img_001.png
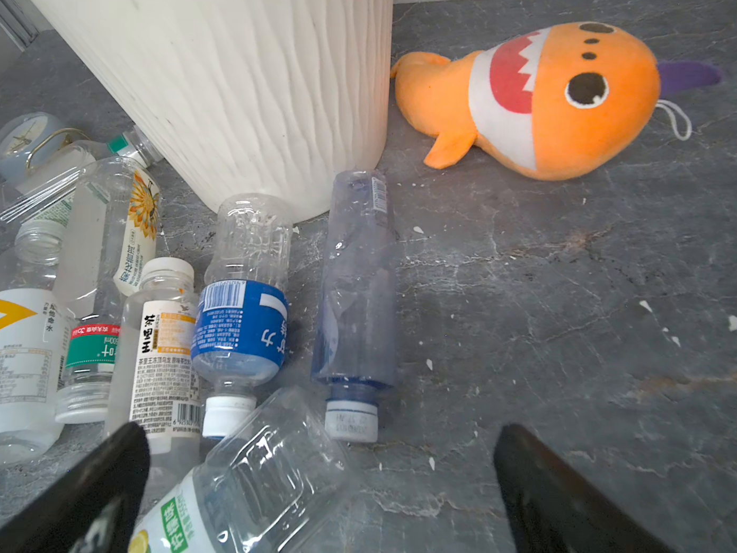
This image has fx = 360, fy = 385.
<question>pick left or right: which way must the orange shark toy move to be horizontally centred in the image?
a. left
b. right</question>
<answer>a. left</answer>
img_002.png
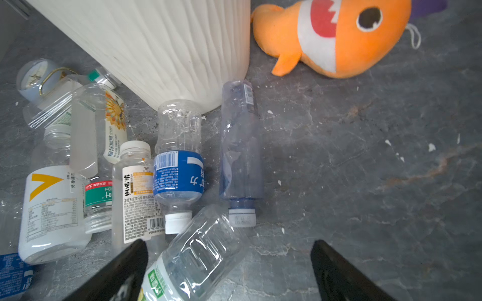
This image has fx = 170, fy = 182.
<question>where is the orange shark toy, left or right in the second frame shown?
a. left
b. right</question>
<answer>b. right</answer>
